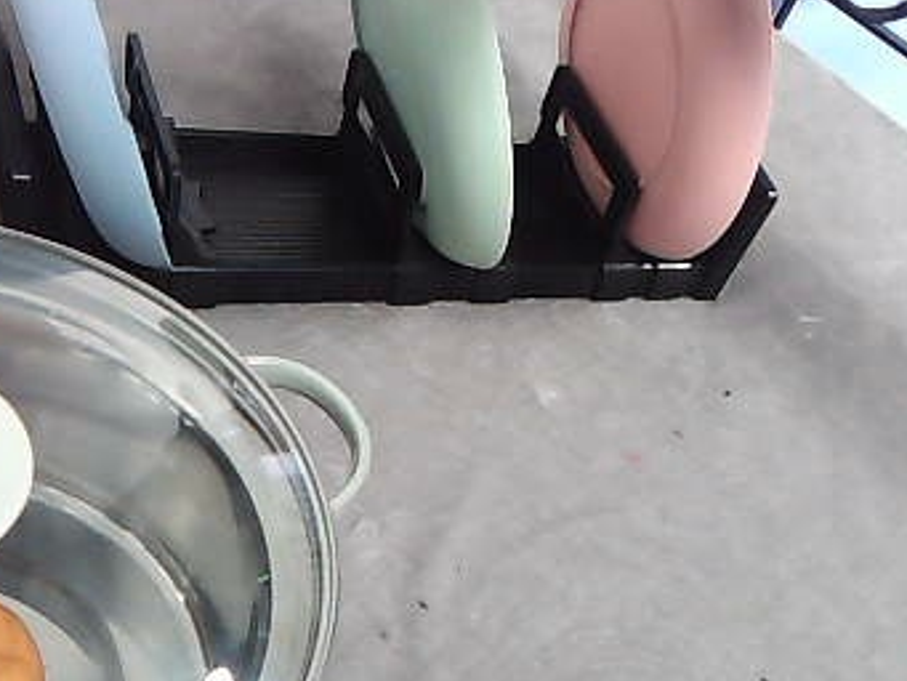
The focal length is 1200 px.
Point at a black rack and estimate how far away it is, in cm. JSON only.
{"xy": [272, 216], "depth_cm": 65.6}
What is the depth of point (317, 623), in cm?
35.1
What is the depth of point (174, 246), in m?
0.587
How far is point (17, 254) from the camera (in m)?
0.394
